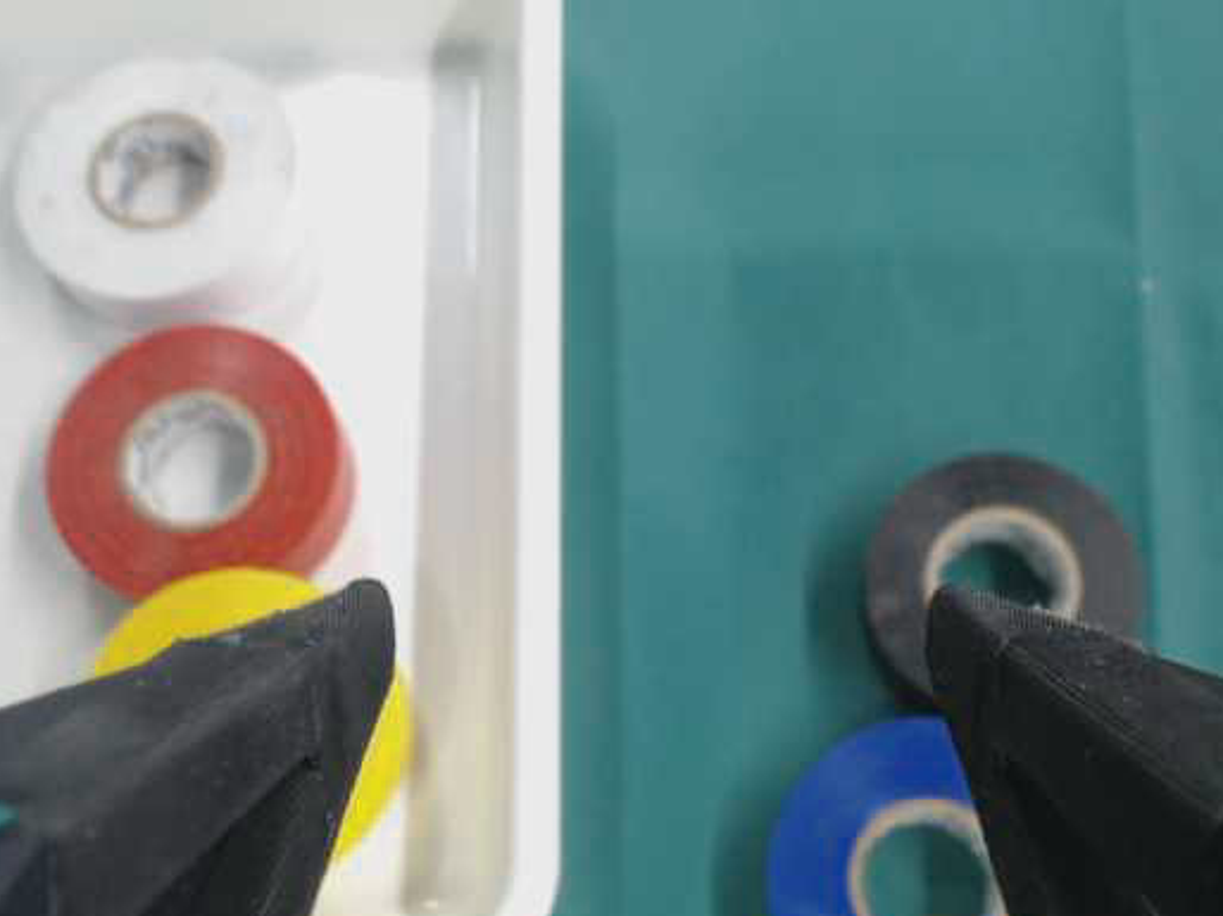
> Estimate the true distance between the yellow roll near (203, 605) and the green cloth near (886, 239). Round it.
Approximately 21 centimetres.
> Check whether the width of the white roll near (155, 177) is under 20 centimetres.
yes
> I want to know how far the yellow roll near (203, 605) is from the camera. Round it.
Depth: 36 centimetres.
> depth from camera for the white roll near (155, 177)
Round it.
Maybe 42 centimetres.
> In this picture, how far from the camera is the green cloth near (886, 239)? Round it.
Somewhere near 42 centimetres.
